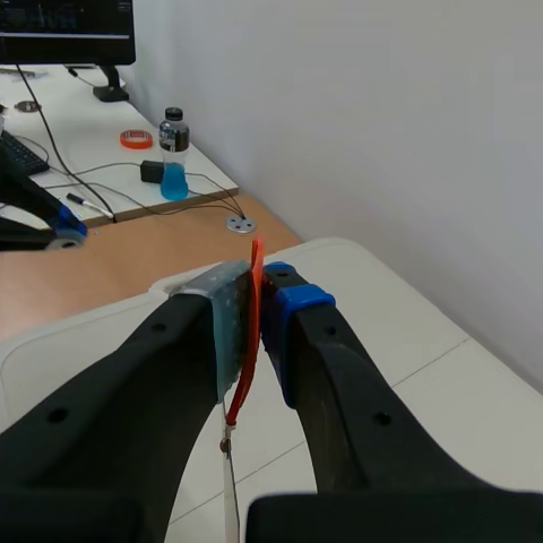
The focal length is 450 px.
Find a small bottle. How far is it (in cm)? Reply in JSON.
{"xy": [172, 130], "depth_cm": 99.6}
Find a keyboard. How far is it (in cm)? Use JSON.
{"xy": [26, 158], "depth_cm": 110.7}
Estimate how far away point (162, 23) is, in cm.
129.4
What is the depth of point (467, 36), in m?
0.62
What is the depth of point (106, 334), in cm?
50.5
